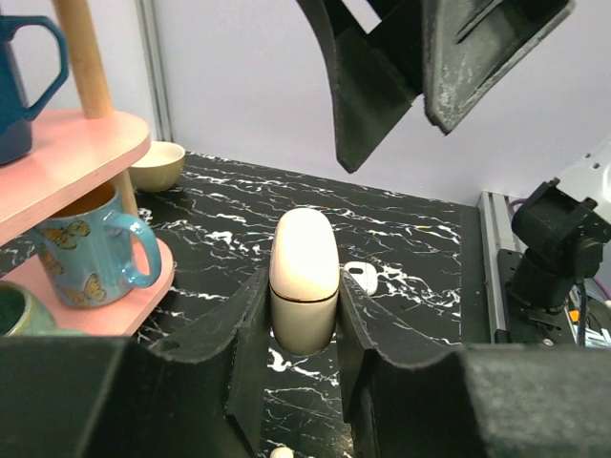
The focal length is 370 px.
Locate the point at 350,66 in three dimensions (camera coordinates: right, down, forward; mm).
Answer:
(25, -95, 211)

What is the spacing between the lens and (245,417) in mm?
78

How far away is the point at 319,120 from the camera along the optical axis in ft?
2.549

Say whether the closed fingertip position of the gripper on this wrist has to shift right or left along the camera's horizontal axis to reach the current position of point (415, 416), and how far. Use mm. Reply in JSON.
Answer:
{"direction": "right", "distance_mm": 16}

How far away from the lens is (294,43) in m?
0.710

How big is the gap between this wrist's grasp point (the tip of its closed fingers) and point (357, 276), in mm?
325

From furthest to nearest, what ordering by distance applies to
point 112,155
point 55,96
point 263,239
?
point 55,96
point 263,239
point 112,155

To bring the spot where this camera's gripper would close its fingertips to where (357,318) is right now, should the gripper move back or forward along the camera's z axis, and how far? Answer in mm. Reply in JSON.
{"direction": "back", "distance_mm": 55}

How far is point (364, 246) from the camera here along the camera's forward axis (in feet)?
1.847

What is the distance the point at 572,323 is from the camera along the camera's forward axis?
0.446 metres

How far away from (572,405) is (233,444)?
6.4cm

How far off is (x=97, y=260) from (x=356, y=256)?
0.330m

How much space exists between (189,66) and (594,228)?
2.548 feet

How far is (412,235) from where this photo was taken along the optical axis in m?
0.596

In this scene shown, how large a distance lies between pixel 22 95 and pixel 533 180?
0.776m

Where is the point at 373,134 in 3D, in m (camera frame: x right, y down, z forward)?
(0.038, -0.056, 0.213)

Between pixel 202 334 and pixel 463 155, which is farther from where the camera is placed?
pixel 463 155

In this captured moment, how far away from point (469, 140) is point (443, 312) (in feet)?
1.283

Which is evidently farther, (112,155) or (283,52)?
(283,52)

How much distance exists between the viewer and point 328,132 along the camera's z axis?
0.777 meters

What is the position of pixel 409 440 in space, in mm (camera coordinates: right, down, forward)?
(14, 29, 52)

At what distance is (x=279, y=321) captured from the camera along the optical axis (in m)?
0.116

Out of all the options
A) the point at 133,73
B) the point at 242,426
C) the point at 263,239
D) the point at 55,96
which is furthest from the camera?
the point at 133,73

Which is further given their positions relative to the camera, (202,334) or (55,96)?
(55,96)

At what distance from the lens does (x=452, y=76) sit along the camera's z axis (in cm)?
14.5

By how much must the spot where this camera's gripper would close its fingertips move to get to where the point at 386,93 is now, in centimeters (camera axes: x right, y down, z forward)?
(4.9, -10.2, 7.1)

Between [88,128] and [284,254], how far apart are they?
0.352 m
